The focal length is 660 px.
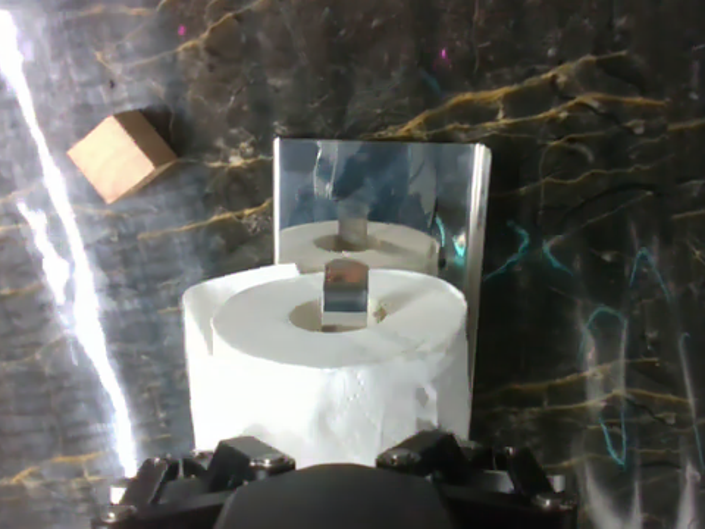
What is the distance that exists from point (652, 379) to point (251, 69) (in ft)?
0.82

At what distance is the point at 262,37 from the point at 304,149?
0.178 feet

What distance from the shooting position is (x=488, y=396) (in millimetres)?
349

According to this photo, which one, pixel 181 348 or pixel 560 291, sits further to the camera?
pixel 181 348

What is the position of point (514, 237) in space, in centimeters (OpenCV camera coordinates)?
(7.9, -1.3, 32.4)

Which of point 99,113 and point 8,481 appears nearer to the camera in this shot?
point 99,113

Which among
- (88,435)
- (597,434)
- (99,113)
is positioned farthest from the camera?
(88,435)

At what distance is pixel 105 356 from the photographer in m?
0.36

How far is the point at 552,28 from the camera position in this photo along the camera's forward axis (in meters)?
0.29

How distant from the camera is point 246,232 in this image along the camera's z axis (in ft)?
1.09

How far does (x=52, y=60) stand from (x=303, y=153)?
0.13 meters

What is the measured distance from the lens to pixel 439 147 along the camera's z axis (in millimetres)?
309

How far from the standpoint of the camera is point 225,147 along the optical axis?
32.2 centimetres

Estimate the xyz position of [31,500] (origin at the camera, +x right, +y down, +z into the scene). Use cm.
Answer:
(-18.8, 13.8, 39.0)

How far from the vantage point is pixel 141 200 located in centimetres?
33.3

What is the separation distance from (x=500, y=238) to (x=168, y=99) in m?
0.17

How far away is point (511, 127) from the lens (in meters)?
0.31

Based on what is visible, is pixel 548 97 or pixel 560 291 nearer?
pixel 548 97

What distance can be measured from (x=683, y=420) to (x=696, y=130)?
0.15 m

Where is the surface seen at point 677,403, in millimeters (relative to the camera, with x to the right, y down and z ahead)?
(166, 71, 342)

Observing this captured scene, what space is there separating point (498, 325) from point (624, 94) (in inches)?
4.86

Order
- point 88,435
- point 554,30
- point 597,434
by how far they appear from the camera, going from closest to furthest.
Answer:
point 554,30
point 597,434
point 88,435

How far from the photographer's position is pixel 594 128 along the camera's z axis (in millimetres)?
306
